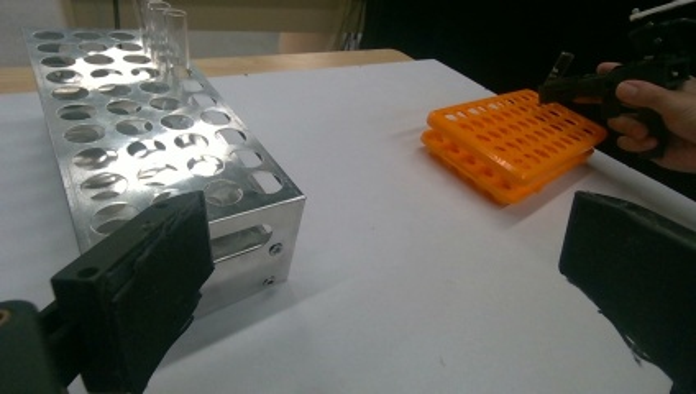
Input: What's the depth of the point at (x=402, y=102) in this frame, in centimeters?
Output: 50.0 centimeters
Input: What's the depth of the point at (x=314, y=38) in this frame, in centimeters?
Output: 199.0 centimeters
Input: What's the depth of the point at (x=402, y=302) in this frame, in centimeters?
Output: 24.5 centimeters
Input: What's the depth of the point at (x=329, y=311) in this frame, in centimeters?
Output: 22.7 centimeters
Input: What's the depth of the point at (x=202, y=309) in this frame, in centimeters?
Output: 20.0 centimeters
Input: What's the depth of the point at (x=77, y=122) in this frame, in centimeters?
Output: 19.6 centimeters
